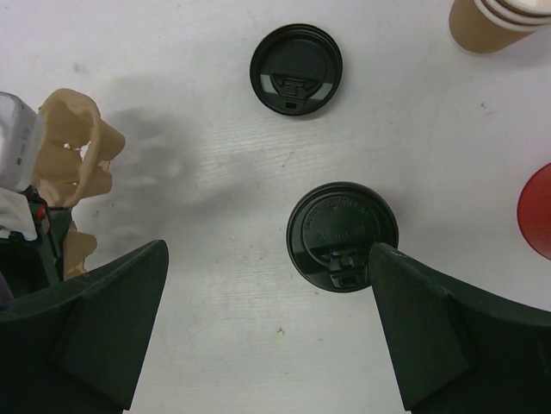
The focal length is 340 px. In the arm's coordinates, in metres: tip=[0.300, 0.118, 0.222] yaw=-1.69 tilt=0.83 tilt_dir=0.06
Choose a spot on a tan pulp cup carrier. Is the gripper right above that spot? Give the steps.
Tan pulp cup carrier: pixel (67, 177)
Going straight down, the gripper lands at: (298, 220)
Offset right in the picture ~ -0.235 m
Offset up in the picture ~ 0.034 m
Picture right, in the arm's axes = (cos(yaw), sin(yaw)) = (cos(-1.69), sin(-1.69)) = (-0.119, -0.993)
Picture up, in the arm's axes = (-sin(yaw), cos(yaw)) = (0.993, -0.119)
Move = offset right * picture right + offset up * picture up = -0.235 * (-0.119, -0.993) + 0.034 * (0.993, -0.119) = (0.062, 0.229) m
Goal = tip + move = (0.300, 0.118) + (0.062, 0.229) = (0.362, 0.347) m
Distance to move = sqrt(0.062**2 + 0.229**2) = 0.237 m
Lined up (within 0.02 m)? 0.237 >= 0.02, so no
